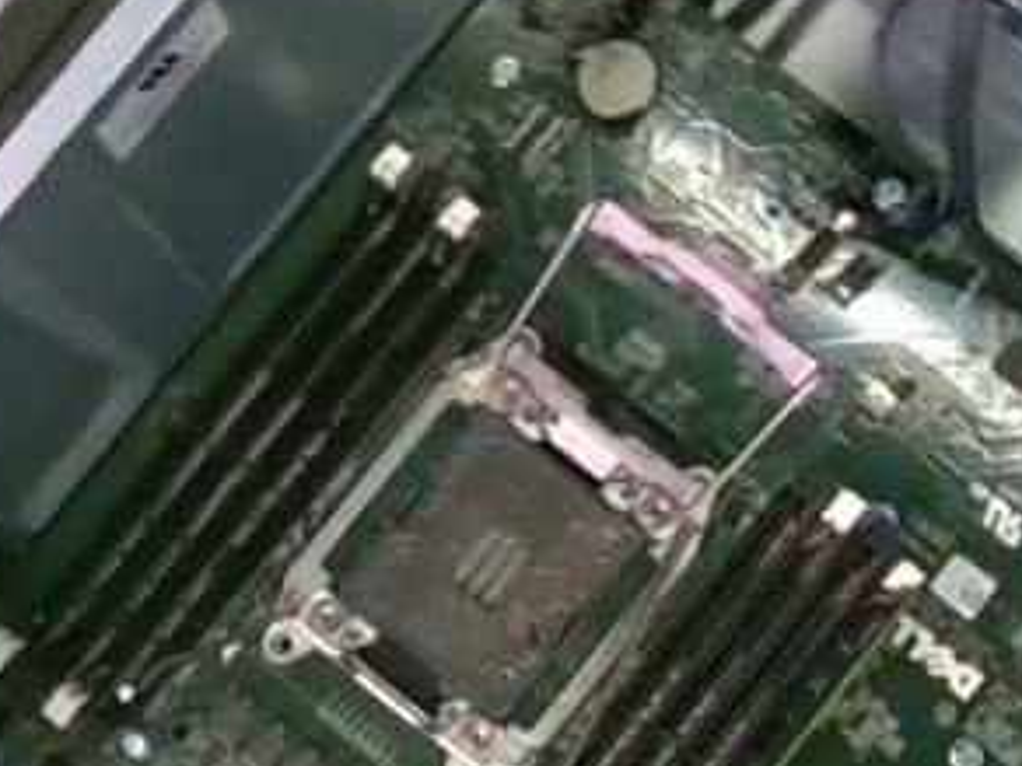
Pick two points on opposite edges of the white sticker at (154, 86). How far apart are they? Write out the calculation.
Physical size ≈ 3.0 cm
Opposite edges: (106, 145), (219, 7)
Size in pixels = √((219 - 106)² + (145 - 7)²) = 178 px
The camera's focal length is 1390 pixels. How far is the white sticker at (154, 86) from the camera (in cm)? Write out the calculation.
Distance = focal length · physical size / size in pixels = 1390 · 3.0 / 178 = 23.4 cm
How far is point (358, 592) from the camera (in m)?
0.34
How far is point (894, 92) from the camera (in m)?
0.36
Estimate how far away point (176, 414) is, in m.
0.34
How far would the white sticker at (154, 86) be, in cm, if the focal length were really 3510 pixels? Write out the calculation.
Distance = focal length · physical size / size in pixels = 3510 · 3.0 / 178 = 59.2 cm
